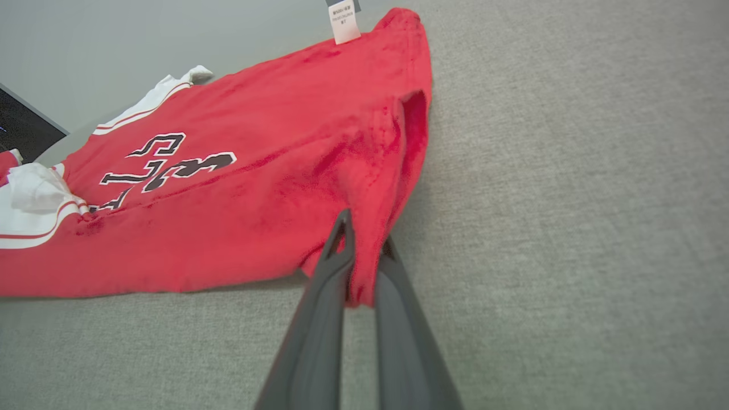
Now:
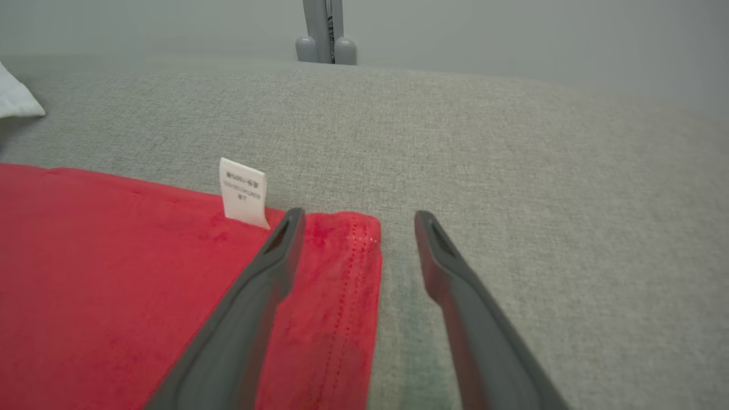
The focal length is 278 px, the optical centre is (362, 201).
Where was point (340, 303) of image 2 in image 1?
[405, 58]
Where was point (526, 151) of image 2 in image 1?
out of view
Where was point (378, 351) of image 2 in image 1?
[432, 68]
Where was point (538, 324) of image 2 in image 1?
[527, 31]
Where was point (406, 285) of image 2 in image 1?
[441, 45]
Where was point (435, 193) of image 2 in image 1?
[448, 14]
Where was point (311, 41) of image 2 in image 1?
hidden
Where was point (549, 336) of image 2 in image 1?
[535, 32]
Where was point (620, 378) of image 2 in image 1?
[588, 32]
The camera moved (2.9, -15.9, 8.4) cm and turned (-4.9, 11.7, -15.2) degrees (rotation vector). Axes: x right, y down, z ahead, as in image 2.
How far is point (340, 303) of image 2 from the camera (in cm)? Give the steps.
In image 1: (405, 58)
Lens distortion: small
Without the rotation = (405, 58) rotated by (4.9, -11.7, 15.2) degrees = (389, 40)
Disparity in y = 40 - 303 = -263 px
Pixels from centre = 40 - 201 = -161 px
Depth = (focal length · move down - pixels from centre · move ahead) / disparity = (278 · (-15.9) - (-161) · 8.4) / (-263) = (-4420.2 - (-1352.4)) / (-263) = -3067.8 / (-263) = 11.7 cm
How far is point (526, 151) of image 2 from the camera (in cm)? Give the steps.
In image 1: out of view, so can't triangulate
Depth by eye ≈ 17.5 cm
